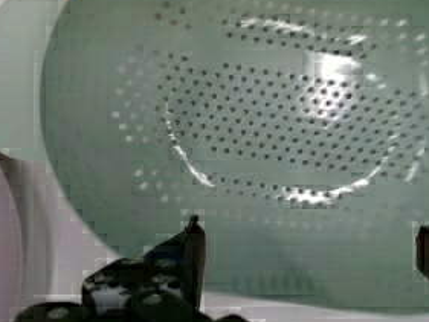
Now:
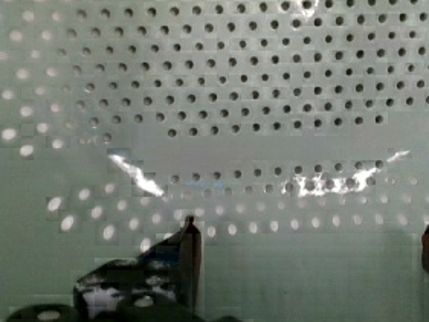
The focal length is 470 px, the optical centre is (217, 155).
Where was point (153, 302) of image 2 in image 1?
on the gripper
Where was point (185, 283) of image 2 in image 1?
on the gripper
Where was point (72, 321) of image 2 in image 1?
on the gripper
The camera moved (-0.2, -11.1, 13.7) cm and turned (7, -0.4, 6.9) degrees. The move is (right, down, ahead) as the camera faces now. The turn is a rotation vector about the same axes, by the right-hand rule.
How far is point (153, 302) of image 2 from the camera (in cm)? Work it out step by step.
Match in image 1: it moves with the camera, so can't triangulate
Estimated depth ≈ 10.2 cm
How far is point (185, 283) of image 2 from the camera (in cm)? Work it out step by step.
Match in image 1: it moves with the camera, so can't triangulate
Estimated depth ≈ 11.9 cm
